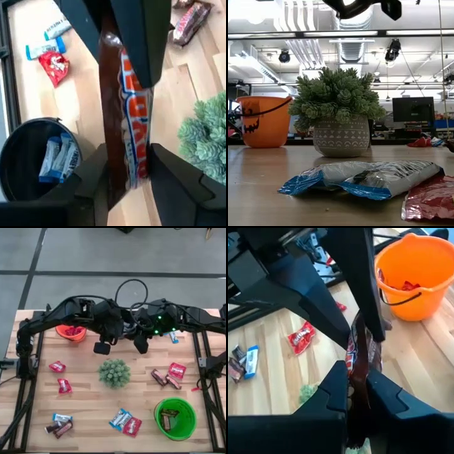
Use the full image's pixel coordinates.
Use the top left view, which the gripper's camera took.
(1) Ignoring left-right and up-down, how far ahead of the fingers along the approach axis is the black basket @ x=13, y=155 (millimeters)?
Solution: 236 mm.
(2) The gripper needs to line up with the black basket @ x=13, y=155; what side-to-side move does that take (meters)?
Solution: Left: 0.17 m.
